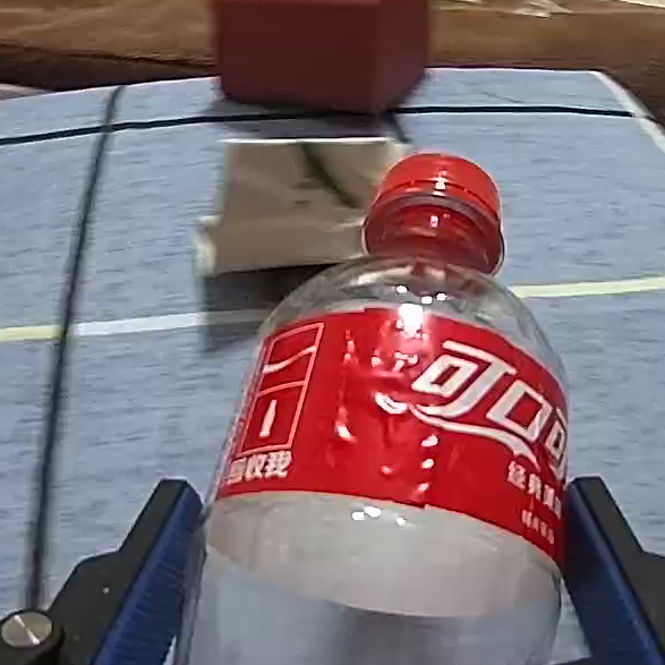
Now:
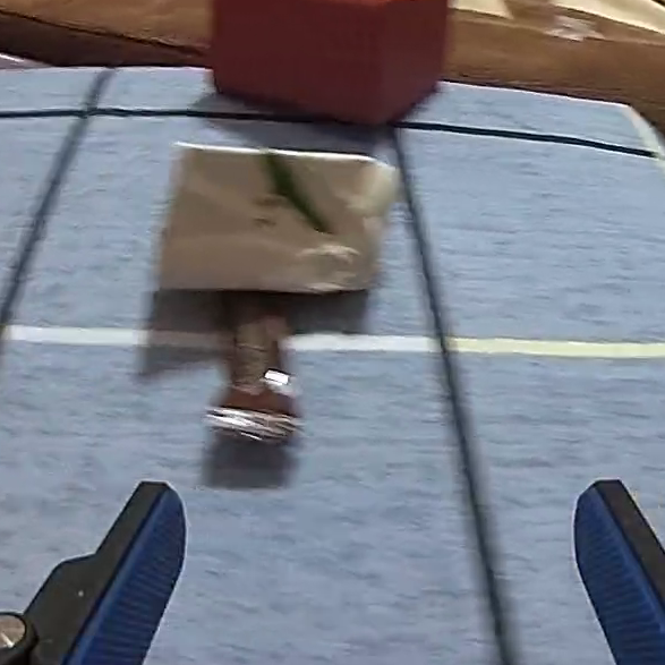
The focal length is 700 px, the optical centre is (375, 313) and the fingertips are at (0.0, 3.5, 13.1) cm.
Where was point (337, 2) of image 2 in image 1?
[333, 5]
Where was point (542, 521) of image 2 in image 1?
[576, 436]
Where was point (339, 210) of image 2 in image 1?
[365, 186]
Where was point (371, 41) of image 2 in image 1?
[366, 37]
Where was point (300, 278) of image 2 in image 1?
[338, 250]
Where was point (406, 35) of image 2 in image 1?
[396, 28]
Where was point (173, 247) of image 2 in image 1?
[224, 234]
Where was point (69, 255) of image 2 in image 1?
[119, 255]
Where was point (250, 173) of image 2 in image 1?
[287, 161]
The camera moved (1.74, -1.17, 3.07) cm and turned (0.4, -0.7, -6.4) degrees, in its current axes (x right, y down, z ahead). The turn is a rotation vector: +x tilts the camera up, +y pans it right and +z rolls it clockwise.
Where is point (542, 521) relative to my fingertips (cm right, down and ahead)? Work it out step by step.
In image 1: (576, 436)
Lens distortion: too large to triangulate
Depth ≈ 20.2 cm
Right of the camera ≈ 5.1 cm
Down from the camera ≈ 6.3 cm
Offset = (right, down, depth) - fingertips = (5.1, 6.3, 20.2) - (0.0, 3.5, 13.1) = (5.1, 2.8, 7.1) cm
Between the fingers? no
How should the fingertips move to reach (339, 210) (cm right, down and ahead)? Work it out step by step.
In image 1: (365, 186)
Lens distortion: small
Without the rotation = (365, 186) rotated by (-0.4, 0.7, 6.4) degrees = (387, 191)
Shift in x = 387 - 339 = 48 px
Pixels from centre = 387 - 375 = 12 px
Depth = (focal length × move right - pixels from centre × move ahead) / shift = (700 × 1.74 - 12 × 3.07) / 48 = (1218 - 36.84) / 48 = 1181.16 / 48 = 24.6 cm
Right of the camera = (x - centre x) × depth / focal length = (339 - 375) × 24.6 / 700 = -1.3 cm
Down from the camera = (y - centre y) × depth / focal length = (210 - 313) × 24.6 / 700 = -3.6 cm
Offset = (right, down, depth) - fingertips = (-1.3, -3.6, 24.6) - (0.0, 3.5, 13.1) = (-1.3, -7.1, 11.5) cm
Between the fingers? no
